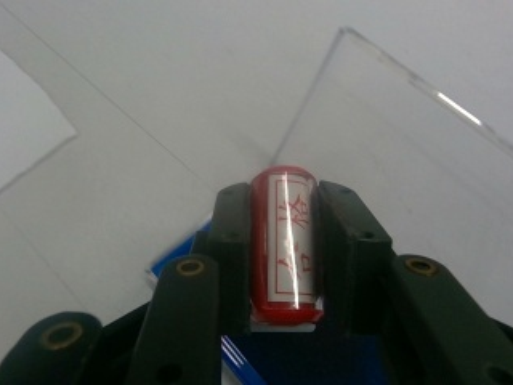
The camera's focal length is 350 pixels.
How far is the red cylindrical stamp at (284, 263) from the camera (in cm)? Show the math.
True size ≈ 4.1 cm
Edges: (281, 166), (287, 324)
Size in pixels = √((287 − 281)² + (324 − 166)²) = 158 px
Distance from the camera = focal length × true size ÷ size in pixels = 350 × 4.1 ÷ 158 = 9.1 cm
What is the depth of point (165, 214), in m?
0.200
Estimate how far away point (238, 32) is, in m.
0.262
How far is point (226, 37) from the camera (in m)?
0.259
